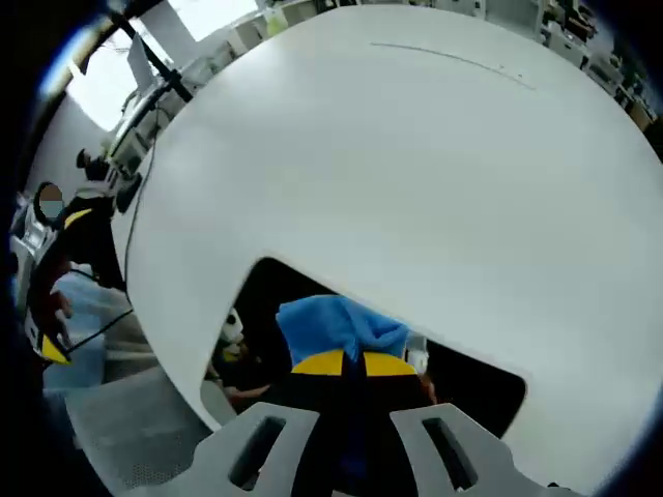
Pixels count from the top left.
The camera sees pixel <225, 197> at a depth of 8.1 inches.
The camera is separated from pixel <223, 165> by 8.8 inches.
Pixel <188, 324> is at a depth of 6.8 inches.
